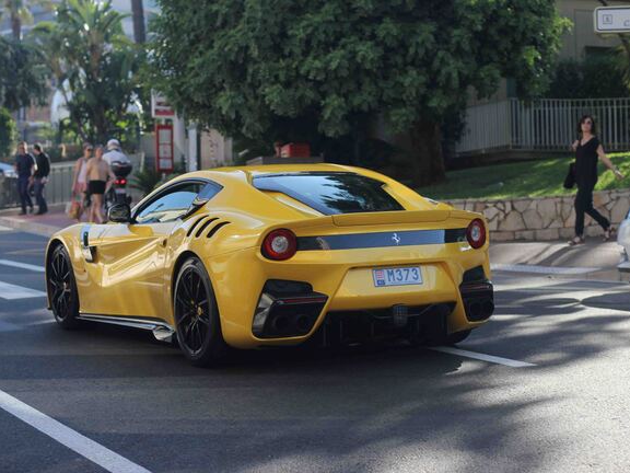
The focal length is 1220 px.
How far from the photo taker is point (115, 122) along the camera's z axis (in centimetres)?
5841

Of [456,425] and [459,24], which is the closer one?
[456,425]

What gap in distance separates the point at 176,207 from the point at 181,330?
1043 mm

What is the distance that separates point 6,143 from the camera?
6758 centimetres

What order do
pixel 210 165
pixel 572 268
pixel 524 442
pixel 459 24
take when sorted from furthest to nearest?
pixel 210 165 → pixel 459 24 → pixel 572 268 → pixel 524 442

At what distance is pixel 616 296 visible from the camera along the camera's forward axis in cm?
1200

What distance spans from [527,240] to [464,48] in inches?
186

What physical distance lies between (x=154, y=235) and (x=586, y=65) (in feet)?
70.8

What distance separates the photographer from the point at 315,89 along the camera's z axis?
22047 mm

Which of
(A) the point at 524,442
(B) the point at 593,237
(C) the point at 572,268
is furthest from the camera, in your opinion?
(B) the point at 593,237

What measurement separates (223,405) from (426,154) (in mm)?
18339

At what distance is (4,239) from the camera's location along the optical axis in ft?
76.3

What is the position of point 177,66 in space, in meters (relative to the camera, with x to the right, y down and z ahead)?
(-2.85, -3.53, 25.23)

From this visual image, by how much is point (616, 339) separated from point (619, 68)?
59.8ft

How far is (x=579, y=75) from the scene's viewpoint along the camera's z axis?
2855 cm

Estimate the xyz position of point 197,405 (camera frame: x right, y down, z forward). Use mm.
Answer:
(-651, 936, 6737)

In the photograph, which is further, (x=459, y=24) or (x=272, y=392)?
(x=459, y=24)

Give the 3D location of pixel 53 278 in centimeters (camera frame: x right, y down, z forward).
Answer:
(-222, 36, 1029)

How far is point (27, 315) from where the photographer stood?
11009 mm

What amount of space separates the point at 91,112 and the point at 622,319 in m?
49.7

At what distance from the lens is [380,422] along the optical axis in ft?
20.4

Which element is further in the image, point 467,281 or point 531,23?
point 531,23

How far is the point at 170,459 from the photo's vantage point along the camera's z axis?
5526 mm
